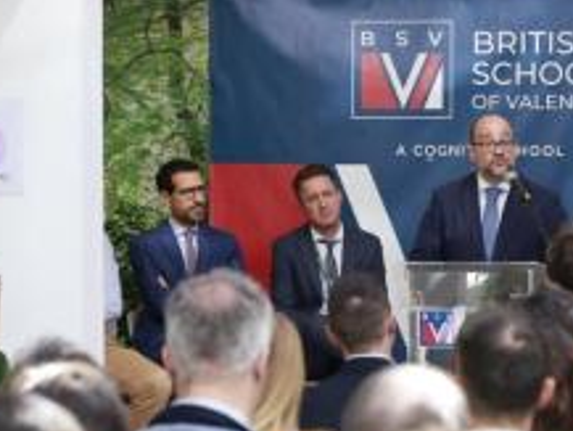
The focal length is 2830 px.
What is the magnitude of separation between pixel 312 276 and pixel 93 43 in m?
3.26

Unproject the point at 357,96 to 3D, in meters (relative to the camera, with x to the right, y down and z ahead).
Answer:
(0.33, -0.56, 13.25)

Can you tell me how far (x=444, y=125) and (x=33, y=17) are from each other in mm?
4262

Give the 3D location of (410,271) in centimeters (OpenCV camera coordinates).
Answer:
(48, 22, 1097)

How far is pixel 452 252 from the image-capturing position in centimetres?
1265

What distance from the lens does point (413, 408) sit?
184 inches

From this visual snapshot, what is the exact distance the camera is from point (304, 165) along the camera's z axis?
13198mm

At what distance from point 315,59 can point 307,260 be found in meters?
1.20

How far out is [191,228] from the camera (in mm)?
12255

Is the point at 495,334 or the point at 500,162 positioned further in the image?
the point at 500,162

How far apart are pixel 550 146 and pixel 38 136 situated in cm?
439

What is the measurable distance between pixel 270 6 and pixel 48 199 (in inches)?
166

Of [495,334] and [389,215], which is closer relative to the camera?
[495,334]

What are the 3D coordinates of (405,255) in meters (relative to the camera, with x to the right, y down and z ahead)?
(0.55, 0.18, 13.10)

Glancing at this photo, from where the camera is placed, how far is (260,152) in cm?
1324

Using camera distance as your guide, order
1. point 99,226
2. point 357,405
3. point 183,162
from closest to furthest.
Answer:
1. point 357,405
2. point 99,226
3. point 183,162

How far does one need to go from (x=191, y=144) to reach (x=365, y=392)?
351 inches

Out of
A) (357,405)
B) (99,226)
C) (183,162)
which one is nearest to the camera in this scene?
(357,405)

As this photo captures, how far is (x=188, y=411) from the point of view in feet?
17.5

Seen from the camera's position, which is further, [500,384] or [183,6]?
[183,6]

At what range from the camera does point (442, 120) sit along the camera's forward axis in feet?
43.3

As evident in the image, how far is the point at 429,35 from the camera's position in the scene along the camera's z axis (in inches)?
520

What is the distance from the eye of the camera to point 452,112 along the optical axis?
13.2 m
